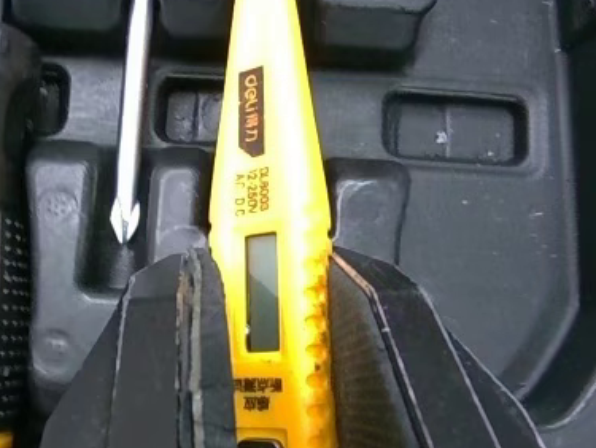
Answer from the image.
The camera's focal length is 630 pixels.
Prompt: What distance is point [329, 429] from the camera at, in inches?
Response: The distance between the lens and point [329, 429] is 3.4in.

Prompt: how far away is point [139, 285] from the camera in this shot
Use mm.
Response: The camera sees point [139, 285] at a depth of 78mm.

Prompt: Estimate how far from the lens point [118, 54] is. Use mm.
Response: Point [118, 54] is at a depth of 115mm.

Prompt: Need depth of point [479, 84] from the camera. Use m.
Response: The distance from the camera to point [479, 84] is 0.124m.

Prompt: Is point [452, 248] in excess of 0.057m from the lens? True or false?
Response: True.

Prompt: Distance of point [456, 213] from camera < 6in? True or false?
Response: True.

